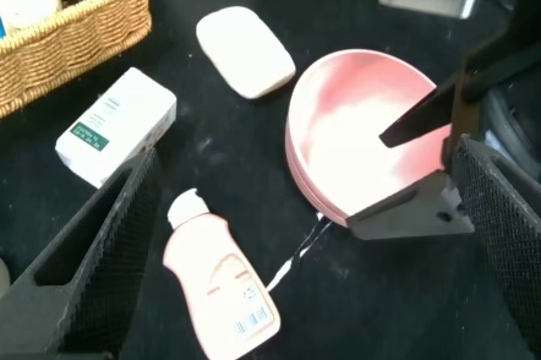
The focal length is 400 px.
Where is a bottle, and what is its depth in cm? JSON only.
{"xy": [235, 317], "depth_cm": 25.2}
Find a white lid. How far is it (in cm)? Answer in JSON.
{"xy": [189, 206], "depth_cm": 27.9}
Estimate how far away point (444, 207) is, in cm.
18.5
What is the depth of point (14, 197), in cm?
26.8
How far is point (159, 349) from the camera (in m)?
0.256
